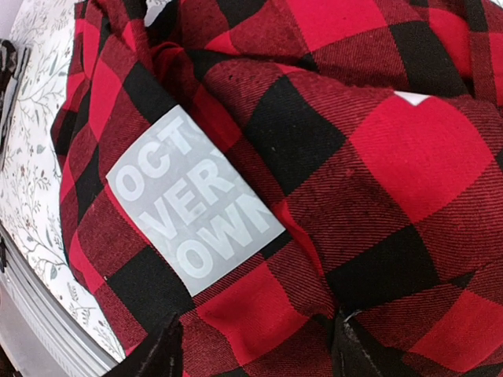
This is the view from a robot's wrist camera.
Q1. how far do the fingers have to go forward to get to the flannel at x=380, y=177
Tell me briefly.
A1. Looks like 1.1 cm.

Q2. What left-right shift would put the TCP in line with the white label at x=178, y=188? Tell me briefly.
A2. Close to 3.2 cm left.

Q3. Must the end effector translate rightward to align with the flannel at x=380, y=177? Reply YES or NO.
A3. YES

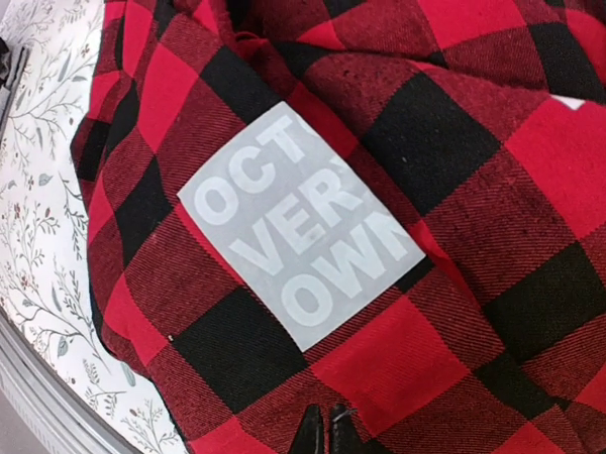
Q4. how far do the fingers have to go forward to get to the flannel at x=486, y=116
Tell me briefly.
A4. Looks like 3.4 cm.

Q5. What left-right shift would put the TCP in line with the white label at x=277, y=202? Tell me briefly.
A5. Close to 1.5 cm left.

Q6. Must the end effector translate rightward to align with the flannel at x=486, y=116? Reply YES or NO.
A6. YES

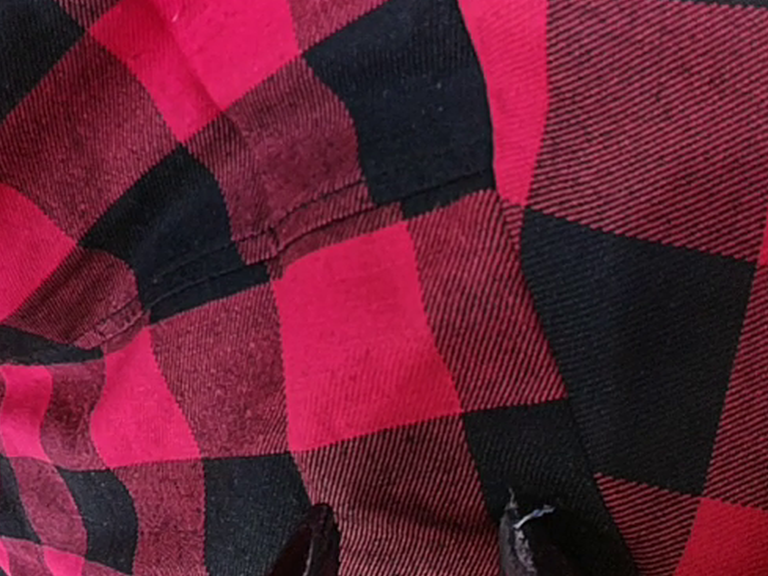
Q7. how far do the fingers have to go forward to get to the flannel at x=402, y=201
Tell me briefly.
A7. Looks like 3.1 cm.

Q8. What left-right shift would put the TCP in line with the flannel at x=402, y=201? Tell me briefly.
A8. Close to 0.3 cm left.

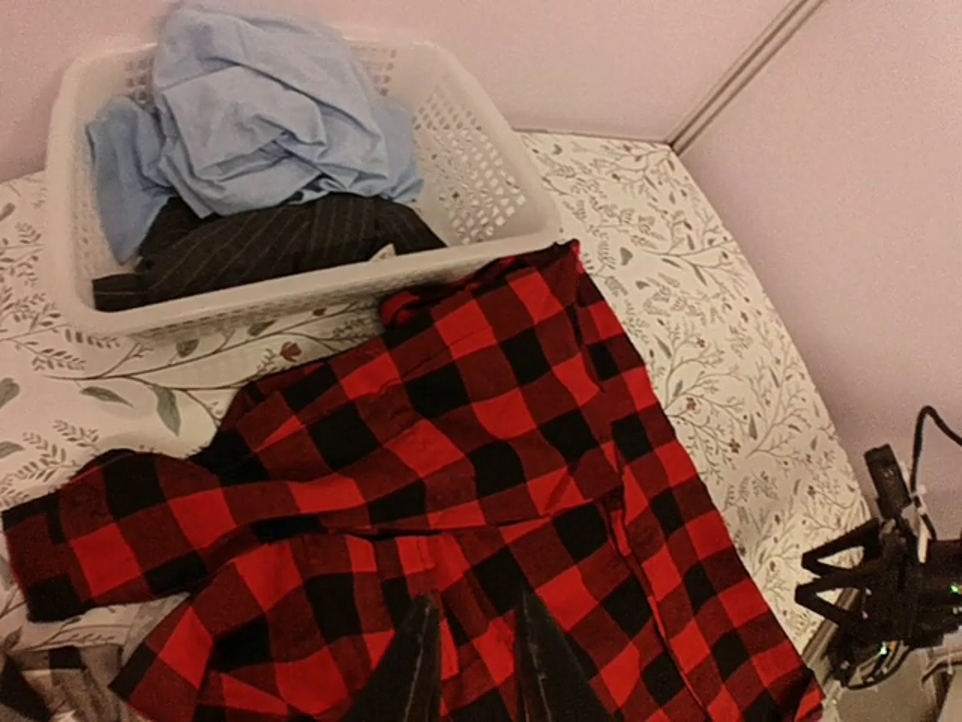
Q9. how far do the fingers have to go forward to get to the white plastic basket at x=486, y=202
Tell me briefly.
A9. Looks like 37.1 cm.

Q10. What left-right shift would put the TCP in line with the dark striped cloth at x=191, y=256? Tell me briefly.
A10. Close to 16.7 cm left.

